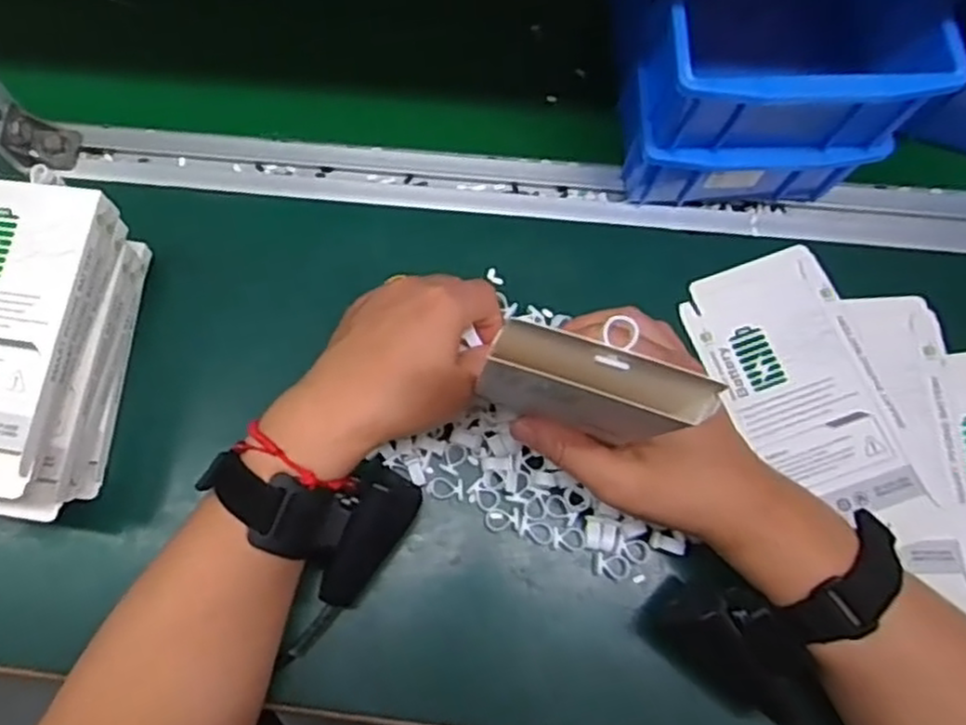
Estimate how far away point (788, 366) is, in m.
0.413
